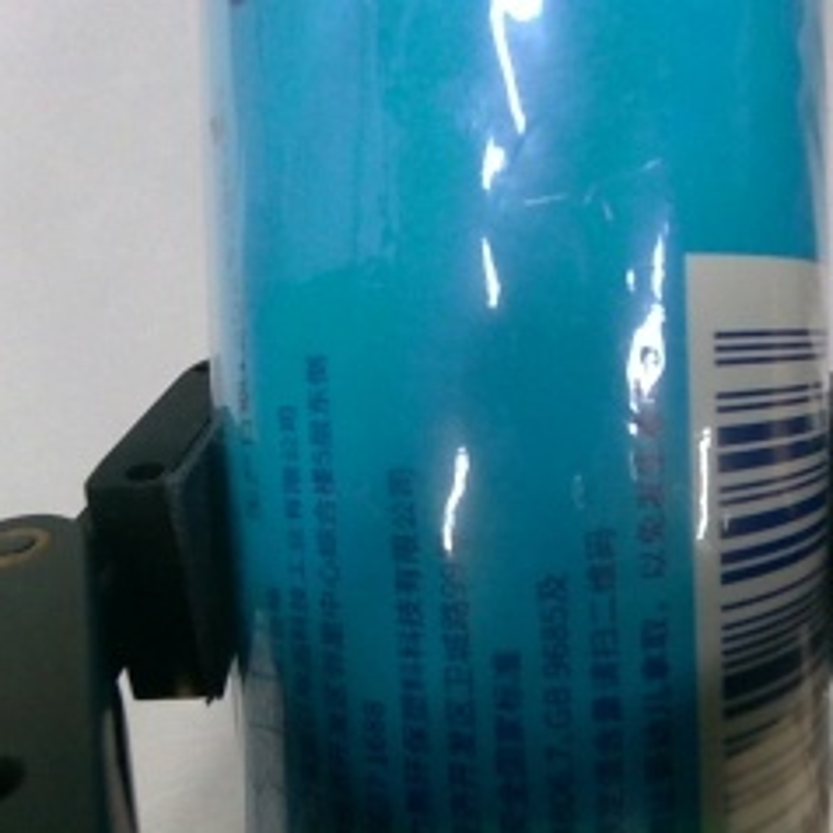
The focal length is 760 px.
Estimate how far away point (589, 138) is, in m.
0.063
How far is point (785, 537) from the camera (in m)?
0.072
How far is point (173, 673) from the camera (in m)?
0.081
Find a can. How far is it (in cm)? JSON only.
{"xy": [519, 309], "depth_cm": 6.4}
